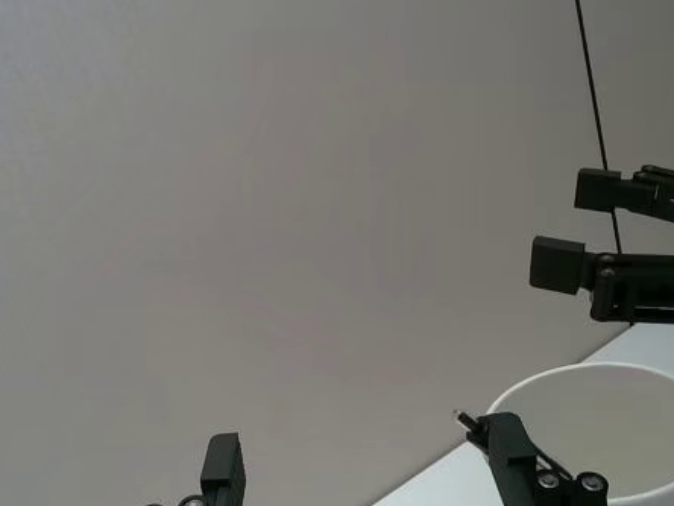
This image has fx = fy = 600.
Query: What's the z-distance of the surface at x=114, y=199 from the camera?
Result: It's about 11.6 inches away.
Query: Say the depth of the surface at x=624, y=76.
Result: The surface at x=624, y=76 sits about 17.8 inches away.
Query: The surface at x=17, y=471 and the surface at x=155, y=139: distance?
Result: Best guess: 7.0 inches.
